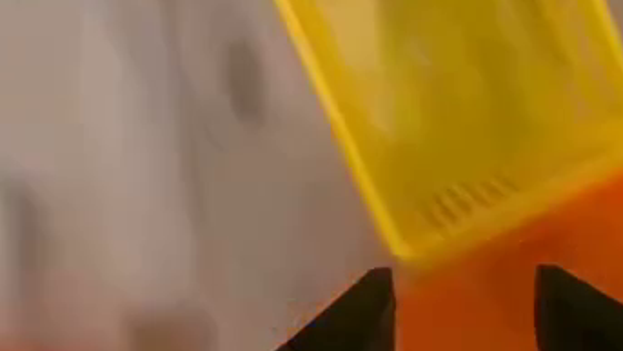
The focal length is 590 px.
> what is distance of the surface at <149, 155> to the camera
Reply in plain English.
The photo places the surface at <149, 155> at a depth of 286 mm.
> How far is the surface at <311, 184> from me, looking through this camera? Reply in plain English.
The range from the camera to the surface at <311, 184> is 277 mm.
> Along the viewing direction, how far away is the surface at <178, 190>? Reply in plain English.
The distance from the camera to the surface at <178, 190> is 284 mm.
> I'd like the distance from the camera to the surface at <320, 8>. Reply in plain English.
Along the camera's viewing axis, the surface at <320, 8> is 274 mm out.
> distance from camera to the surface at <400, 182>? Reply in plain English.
The range from the camera to the surface at <400, 182> is 270 mm.
